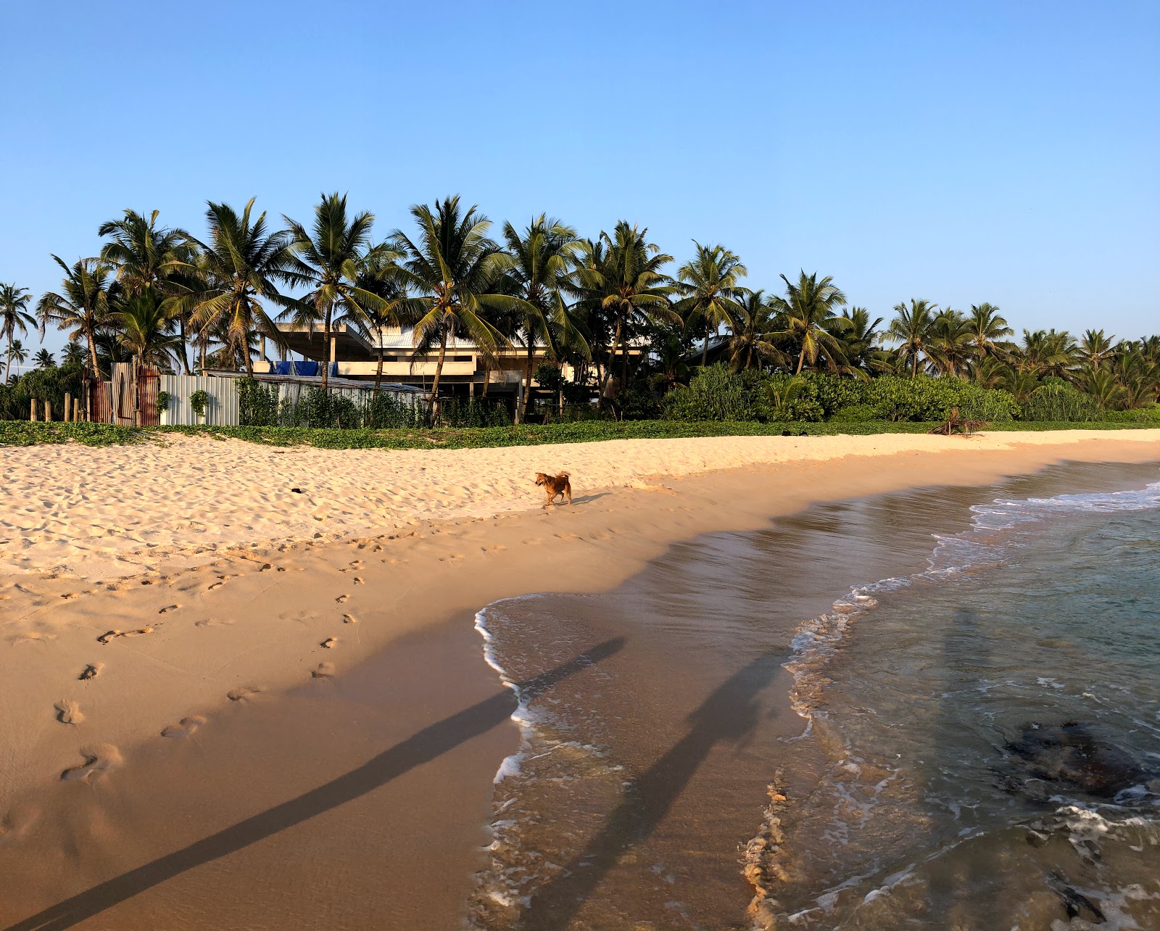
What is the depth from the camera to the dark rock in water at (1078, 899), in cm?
285.2
